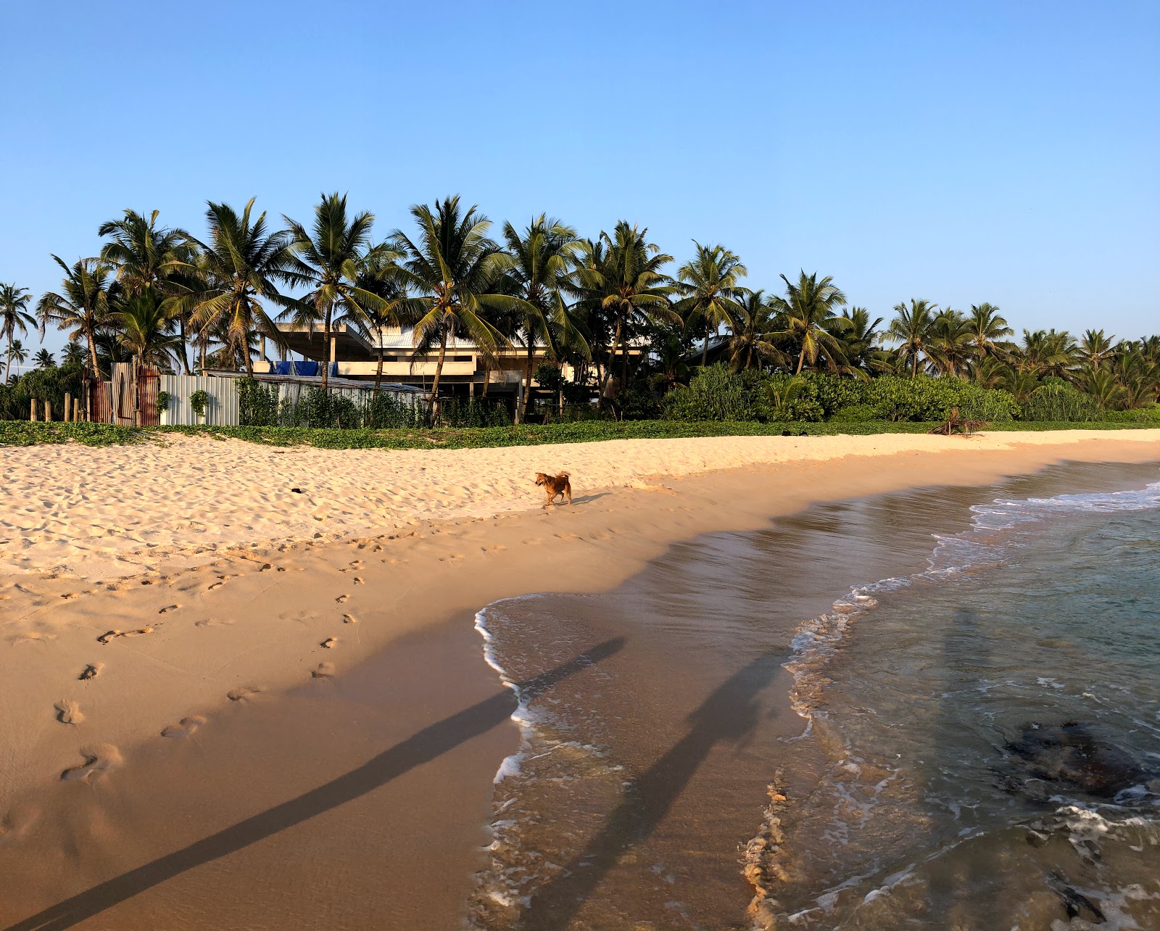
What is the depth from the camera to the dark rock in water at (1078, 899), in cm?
285.2
